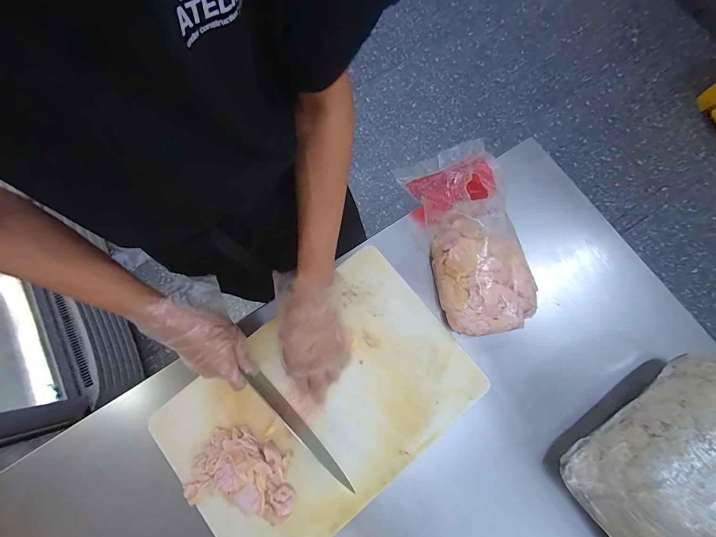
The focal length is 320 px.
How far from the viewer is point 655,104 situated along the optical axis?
160.5cm

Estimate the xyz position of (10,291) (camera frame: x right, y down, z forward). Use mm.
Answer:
(-1083, 73, 1006)

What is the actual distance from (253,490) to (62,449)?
29.81 inches

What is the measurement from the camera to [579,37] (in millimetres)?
1775

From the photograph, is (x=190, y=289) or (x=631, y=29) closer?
(x=190, y=289)

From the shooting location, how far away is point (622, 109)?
1602 mm

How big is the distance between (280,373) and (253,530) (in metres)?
0.23

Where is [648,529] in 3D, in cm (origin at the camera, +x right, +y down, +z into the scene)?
(33.6, 30.1, 37.3)

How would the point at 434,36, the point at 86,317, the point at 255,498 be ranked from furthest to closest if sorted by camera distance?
1. the point at 434,36
2. the point at 86,317
3. the point at 255,498

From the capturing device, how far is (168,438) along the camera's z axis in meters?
0.49

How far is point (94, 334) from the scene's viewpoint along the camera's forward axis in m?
1.13

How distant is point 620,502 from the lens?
393 millimetres

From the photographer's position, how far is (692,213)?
139.9 centimetres

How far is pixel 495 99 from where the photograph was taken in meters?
1.63

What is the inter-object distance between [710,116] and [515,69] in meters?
0.90

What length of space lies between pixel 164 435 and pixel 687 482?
0.67 metres

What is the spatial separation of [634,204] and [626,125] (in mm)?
431

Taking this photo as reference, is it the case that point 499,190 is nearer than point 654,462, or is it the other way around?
point 654,462

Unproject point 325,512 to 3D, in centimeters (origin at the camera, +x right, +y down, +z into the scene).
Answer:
(-4.6, 33.9, 44.9)

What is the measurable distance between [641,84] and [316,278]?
2.16 metres

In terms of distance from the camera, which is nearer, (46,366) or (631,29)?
(46,366)

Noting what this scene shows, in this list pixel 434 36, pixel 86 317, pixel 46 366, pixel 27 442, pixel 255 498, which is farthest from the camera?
pixel 434 36

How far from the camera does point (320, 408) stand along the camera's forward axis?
0.48 meters
